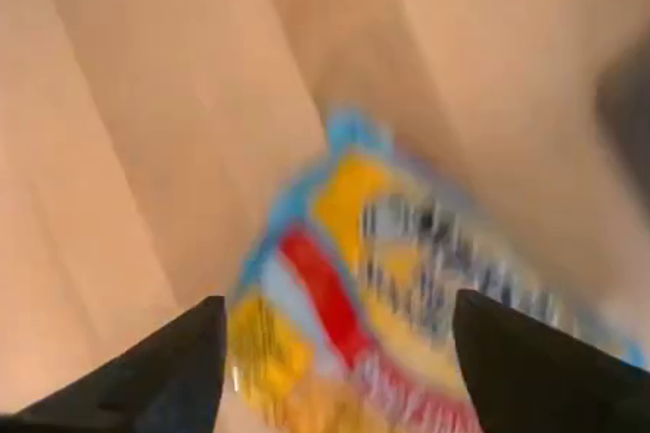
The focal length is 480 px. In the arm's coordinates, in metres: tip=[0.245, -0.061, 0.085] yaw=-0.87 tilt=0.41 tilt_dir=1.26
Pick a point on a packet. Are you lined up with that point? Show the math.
Packet: at (381, 240)
Spot straight below the gripper: (359, 295)
Offset right in the image ~ 0.007 m
Offset up in the image ~ 0.019 m
Image right, in the arm's axes = (cos(yaw), sin(yaw)) = (cos(-0.87), sin(-0.87)) = (0.645, -0.764)
Image up, in the arm's axes = (-sin(yaw), cos(yaw)) = (0.764, 0.645)
Move = offset right * image right + offset up * image up = 0.007 * (0.645, -0.764) + 0.019 * (0.764, 0.645) = (0.019, 0.007) m
Goal = tip + move = (0.245, -0.061) + (0.019, 0.007) = (0.264, -0.054) m
Distance to move = sqrt(0.019**2 + 0.007**2) = 0.02025 m
Lined up (within 0.02 m)? 0.02025 >= 0.02, so no
